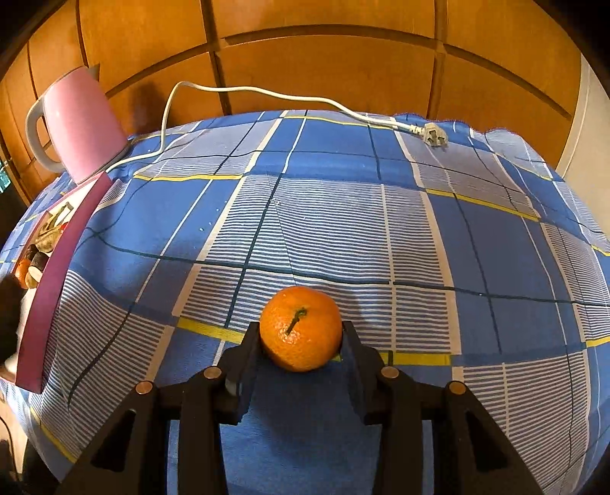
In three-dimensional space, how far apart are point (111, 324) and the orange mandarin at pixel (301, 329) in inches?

5.4 in

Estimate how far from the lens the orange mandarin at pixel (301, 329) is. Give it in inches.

3.8 in

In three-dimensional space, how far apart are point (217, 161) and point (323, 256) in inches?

7.3 in

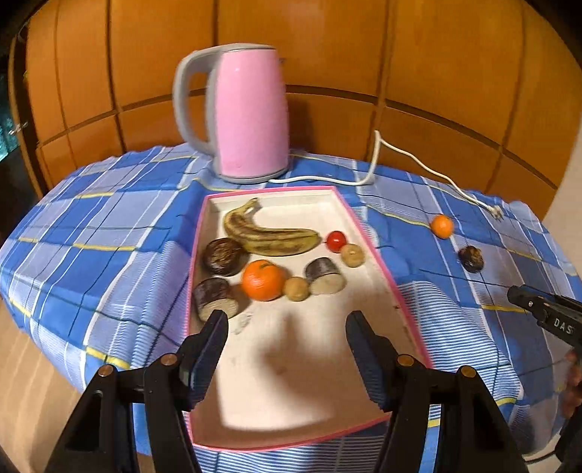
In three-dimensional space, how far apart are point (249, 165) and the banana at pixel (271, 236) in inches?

6.8 in

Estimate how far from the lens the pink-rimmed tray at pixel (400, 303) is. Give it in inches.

7.4 in

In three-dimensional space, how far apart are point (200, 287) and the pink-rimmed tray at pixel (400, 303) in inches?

7.1 in

